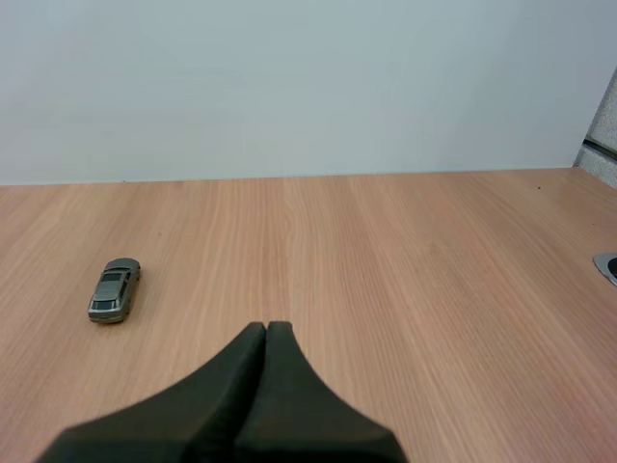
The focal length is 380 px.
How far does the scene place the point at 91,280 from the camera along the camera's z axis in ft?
1.056

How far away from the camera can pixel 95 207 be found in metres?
0.418

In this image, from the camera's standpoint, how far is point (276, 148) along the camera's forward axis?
46.3 cm

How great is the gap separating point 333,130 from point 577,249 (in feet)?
0.952

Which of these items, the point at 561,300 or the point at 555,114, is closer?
the point at 561,300

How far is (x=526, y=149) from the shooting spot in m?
0.496

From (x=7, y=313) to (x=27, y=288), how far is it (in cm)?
2.8

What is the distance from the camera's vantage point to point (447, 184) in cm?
47.2

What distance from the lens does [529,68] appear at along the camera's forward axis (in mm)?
433

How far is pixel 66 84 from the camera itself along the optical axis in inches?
15.71

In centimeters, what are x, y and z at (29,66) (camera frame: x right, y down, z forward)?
(-29.3, -17.6, 38.6)

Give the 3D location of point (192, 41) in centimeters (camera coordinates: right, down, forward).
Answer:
(-12.3, -20.1, 38.5)

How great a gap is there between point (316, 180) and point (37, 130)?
1.083ft

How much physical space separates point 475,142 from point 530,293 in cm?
24.1

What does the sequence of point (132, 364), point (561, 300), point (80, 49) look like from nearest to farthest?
point (132, 364)
point (561, 300)
point (80, 49)

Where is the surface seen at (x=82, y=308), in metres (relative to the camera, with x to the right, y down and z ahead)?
(-0.182, 0.058, 0.296)

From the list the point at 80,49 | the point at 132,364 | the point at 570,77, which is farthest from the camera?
the point at 570,77

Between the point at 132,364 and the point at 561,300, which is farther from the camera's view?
the point at 561,300

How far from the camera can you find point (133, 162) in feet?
1.498

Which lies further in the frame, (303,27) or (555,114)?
(555,114)

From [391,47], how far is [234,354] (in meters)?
0.409

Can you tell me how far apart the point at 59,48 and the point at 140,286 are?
268 mm

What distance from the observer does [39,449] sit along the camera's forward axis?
0.209m
